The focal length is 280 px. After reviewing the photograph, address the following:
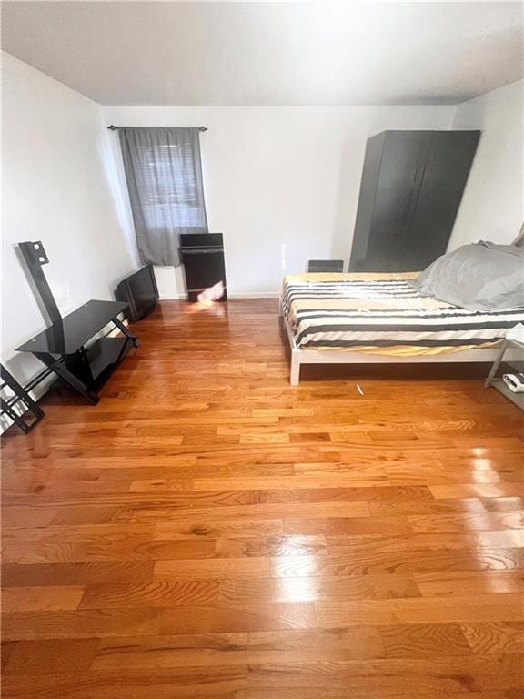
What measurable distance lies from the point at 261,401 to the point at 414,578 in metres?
1.24

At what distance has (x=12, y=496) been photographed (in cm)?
147

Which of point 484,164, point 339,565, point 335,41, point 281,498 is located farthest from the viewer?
point 484,164

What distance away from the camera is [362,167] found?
3.45 m

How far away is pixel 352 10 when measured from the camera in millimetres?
1451

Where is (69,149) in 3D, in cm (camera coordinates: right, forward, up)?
(-176, 257, 183)

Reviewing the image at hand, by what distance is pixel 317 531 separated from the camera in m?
1.29

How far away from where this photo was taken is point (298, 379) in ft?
7.46

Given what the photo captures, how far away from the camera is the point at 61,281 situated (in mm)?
2465

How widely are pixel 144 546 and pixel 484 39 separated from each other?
11.4ft

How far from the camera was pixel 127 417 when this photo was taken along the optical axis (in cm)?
195

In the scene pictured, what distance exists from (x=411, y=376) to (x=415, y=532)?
51.3 inches

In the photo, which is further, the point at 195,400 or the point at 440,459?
the point at 195,400

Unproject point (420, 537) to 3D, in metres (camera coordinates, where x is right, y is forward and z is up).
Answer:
(0.71, 1.26, -0.84)

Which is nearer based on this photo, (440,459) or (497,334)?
(440,459)

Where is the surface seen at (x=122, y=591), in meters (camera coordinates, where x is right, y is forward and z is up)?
(-0.55, 1.11, -0.95)

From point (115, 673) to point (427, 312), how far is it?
254cm

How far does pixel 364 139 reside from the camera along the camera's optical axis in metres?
3.33

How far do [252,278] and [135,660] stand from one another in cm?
372

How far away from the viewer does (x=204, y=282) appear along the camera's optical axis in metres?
3.83

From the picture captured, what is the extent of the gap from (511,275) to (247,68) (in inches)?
100

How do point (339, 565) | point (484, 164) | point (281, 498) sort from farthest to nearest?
point (484, 164) → point (281, 498) → point (339, 565)

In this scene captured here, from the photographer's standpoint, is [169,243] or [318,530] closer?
[318,530]
